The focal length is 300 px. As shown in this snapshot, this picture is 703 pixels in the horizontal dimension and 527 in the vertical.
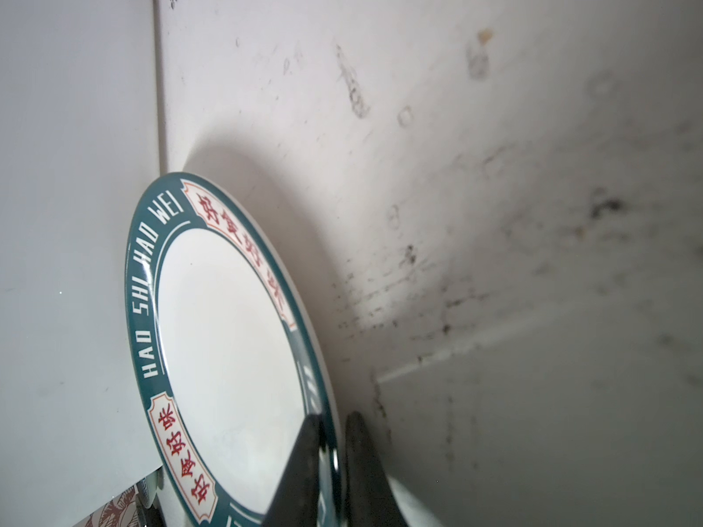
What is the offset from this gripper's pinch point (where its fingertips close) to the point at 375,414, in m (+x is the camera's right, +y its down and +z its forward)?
(0.014, -0.006, -0.004)

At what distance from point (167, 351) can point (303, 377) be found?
0.144m

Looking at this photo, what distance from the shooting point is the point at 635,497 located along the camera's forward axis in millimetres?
53

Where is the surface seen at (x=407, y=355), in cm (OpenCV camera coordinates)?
(1.5, 2.3, 8.0)

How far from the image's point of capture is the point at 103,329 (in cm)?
18.4

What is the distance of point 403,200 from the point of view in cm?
7.3

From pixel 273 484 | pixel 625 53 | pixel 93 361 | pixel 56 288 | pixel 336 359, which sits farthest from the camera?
pixel 93 361

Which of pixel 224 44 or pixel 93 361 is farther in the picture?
pixel 93 361

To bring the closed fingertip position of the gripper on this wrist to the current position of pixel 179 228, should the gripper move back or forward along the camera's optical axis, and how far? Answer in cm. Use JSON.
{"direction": "forward", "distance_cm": 4.3}

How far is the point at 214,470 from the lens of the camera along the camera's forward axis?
0.173m

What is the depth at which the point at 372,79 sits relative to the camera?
7.4 cm

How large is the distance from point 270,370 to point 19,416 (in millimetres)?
173

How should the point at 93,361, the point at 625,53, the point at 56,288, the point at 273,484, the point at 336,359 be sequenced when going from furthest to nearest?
1. the point at 93,361
2. the point at 56,288
3. the point at 273,484
4. the point at 336,359
5. the point at 625,53

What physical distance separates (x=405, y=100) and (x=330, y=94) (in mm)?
25

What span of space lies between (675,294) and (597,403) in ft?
0.068

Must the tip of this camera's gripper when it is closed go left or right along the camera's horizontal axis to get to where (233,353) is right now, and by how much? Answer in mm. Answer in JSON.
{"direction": "left", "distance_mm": 48}

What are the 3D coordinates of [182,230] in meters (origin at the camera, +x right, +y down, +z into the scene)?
(-0.081, -0.015, 0.137)

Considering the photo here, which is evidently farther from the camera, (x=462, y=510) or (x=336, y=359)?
(x=336, y=359)

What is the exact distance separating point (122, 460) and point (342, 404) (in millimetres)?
232

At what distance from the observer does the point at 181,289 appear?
0.523ft

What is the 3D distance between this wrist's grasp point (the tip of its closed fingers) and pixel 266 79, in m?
0.112

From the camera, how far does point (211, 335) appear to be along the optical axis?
14.9cm

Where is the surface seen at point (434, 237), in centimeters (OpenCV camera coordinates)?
(1.9, -0.6, 7.0)

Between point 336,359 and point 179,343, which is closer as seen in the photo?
point 336,359

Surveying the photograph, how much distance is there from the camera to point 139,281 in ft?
0.585

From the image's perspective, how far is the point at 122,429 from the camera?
0.701 feet

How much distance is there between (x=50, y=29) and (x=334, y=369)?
0.616 feet
